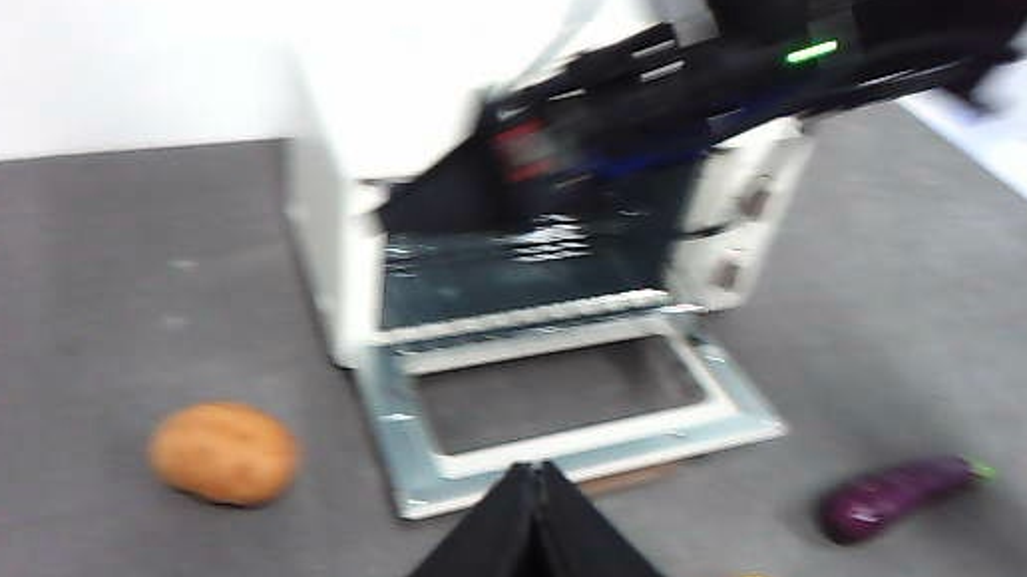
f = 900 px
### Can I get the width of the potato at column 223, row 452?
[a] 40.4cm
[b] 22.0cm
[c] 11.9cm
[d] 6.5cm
[d]

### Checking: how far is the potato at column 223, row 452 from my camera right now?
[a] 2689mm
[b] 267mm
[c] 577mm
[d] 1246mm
[c]

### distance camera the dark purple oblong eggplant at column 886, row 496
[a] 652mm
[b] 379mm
[a]

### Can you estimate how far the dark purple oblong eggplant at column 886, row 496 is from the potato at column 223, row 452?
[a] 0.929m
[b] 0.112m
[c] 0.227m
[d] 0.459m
[d]

